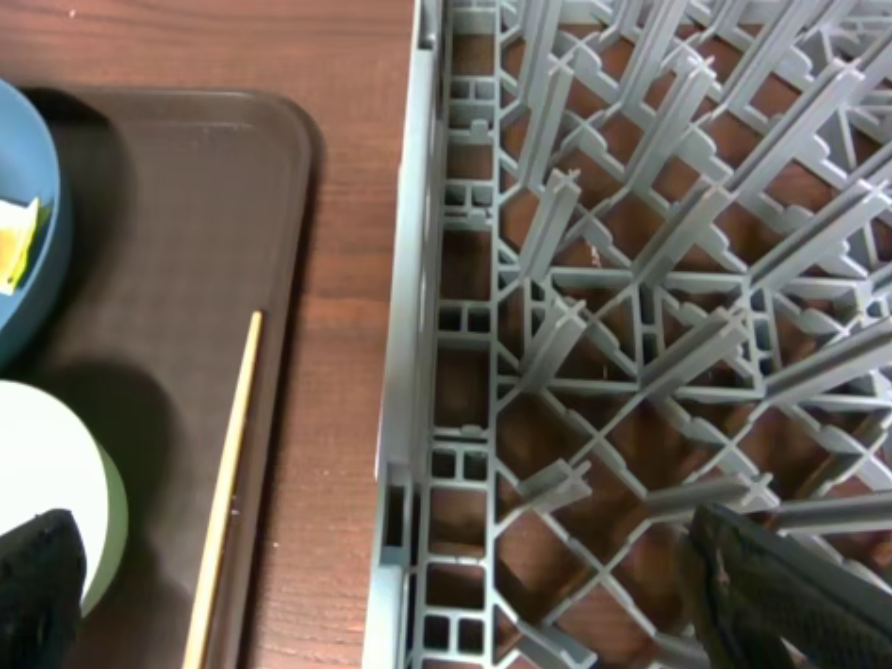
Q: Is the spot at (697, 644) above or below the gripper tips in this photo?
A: Below
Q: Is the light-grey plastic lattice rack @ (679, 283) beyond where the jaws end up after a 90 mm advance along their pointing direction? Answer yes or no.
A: Yes
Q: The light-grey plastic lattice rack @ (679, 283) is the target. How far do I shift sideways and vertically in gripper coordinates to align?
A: 144 mm to the right / 25 mm down
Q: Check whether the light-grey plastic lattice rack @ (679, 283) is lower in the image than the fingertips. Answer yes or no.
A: No
